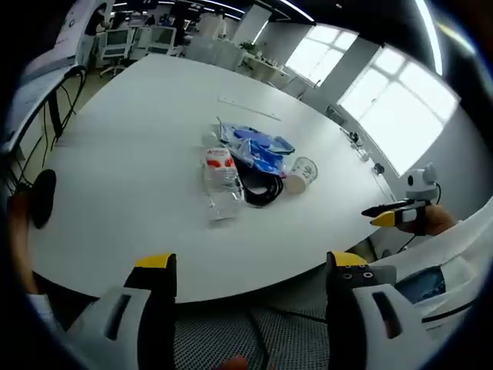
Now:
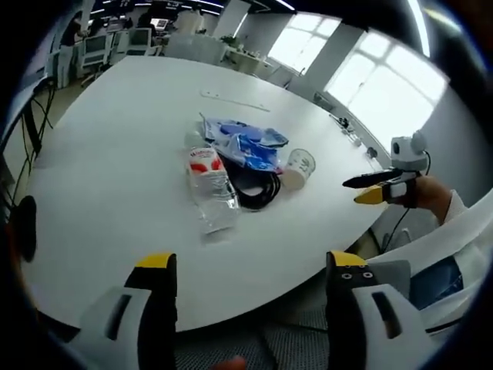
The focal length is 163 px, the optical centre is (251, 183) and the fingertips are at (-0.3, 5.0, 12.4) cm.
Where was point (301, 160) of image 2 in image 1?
[304, 167]
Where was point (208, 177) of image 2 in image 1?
[221, 172]
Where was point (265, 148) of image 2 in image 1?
[273, 154]
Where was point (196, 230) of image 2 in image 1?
[205, 216]
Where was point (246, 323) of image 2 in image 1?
[240, 303]
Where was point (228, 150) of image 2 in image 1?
[239, 152]
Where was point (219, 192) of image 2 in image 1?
[229, 185]
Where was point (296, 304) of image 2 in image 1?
[289, 293]
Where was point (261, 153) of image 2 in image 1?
[269, 158]
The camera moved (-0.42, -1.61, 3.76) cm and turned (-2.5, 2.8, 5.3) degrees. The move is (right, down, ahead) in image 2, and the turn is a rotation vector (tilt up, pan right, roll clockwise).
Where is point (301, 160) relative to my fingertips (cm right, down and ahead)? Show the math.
Same point in image 1: (304, 167)
Lens distortion: small
With the camera's turn undone = (304, 167) rotated by (2.5, -2.8, -5.3) degrees = (294, 156)
Parallax in x = 294 - 301 = -7 px, too small to triangulate
Estimated depth ≈ 34.1 cm
Right of the camera ≈ 10.9 cm
Down from the camera ≈ -4.9 cm
Offset = (right, down, depth) - fingertips = (10.9, -4.9, 34.1) - (-0.3, 5.0, 12.4) = (11.2, -9.9, 21.7) cm
Would closing now pinch that exact spot? no
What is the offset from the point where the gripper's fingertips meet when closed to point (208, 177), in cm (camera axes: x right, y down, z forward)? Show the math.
Same point in image 1: (221, 172)
Lens distortion: small
With the camera's turn undone = (221, 172) rotated by (2.5, -2.8, -5.3) degrees = (211, 168)
Parallax in y = 168 - 177 = -9 px, too small to triangulate
Estimated depth ≈ 21.3 cm
Right of the camera = (x - centre x) · depth / focal length = (208 - 251) · 21.3 / 163 = -5.6 cm
Down from the camera = (y - centre y) · depth / focal length = (177 - 183) · 21.3 / 163 = -0.8 cm
Offset = (right, down, depth) - fingertips = (-5.6, -0.8, 21.3) - (-0.3, 5.0, 12.4) = (-5.3, -5.8, 8.9) cm
Would closing now pinch that exact spot? no
